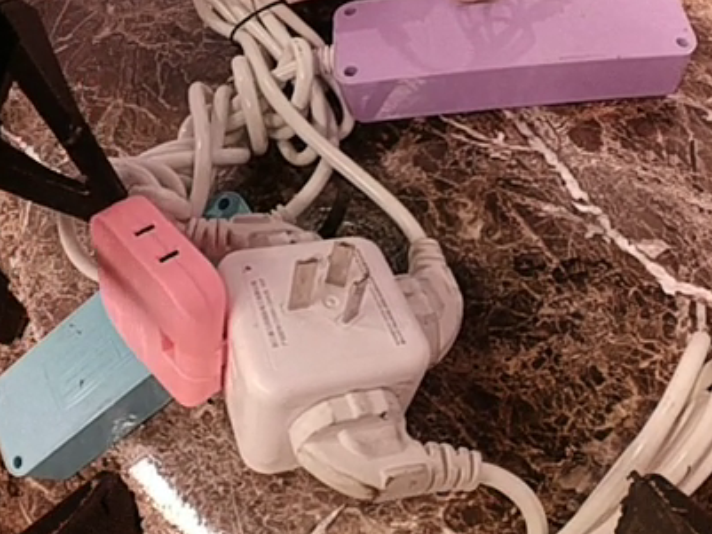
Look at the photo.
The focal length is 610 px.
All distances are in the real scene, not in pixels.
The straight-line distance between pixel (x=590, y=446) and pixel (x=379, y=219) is 13 centimetres.
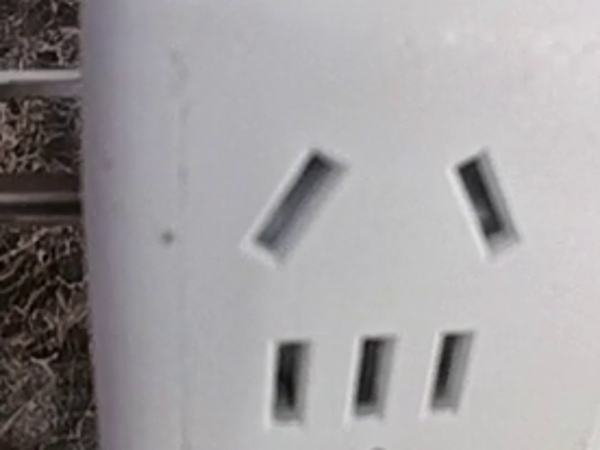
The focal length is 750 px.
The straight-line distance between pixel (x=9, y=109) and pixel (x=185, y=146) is 18 centimetres.
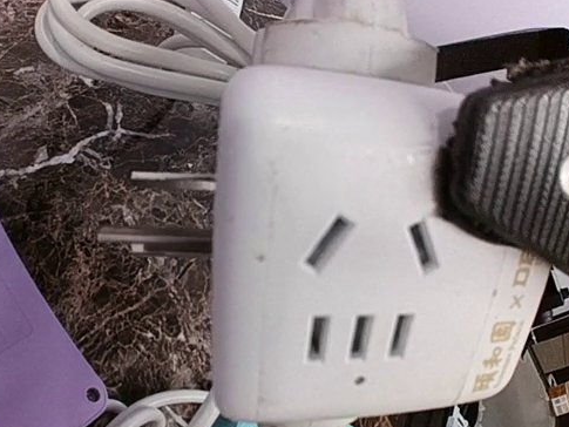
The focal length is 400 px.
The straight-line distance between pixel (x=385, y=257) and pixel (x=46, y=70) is 27 centimetres.
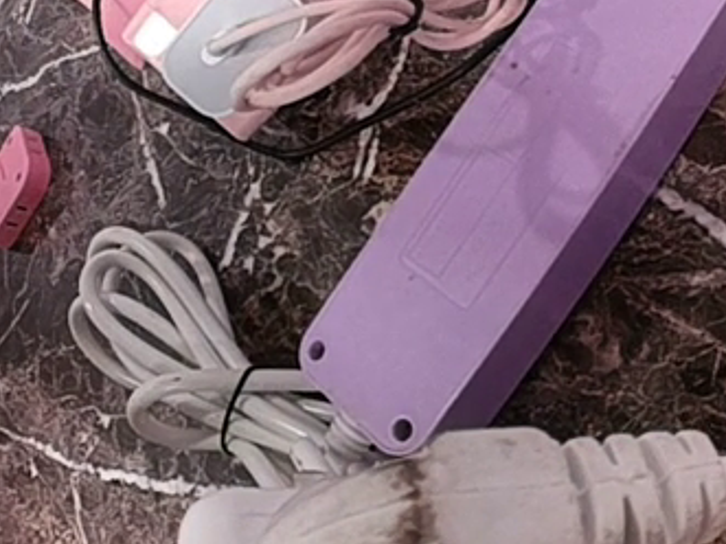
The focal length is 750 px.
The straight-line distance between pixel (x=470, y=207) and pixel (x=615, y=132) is 4 centimetres.
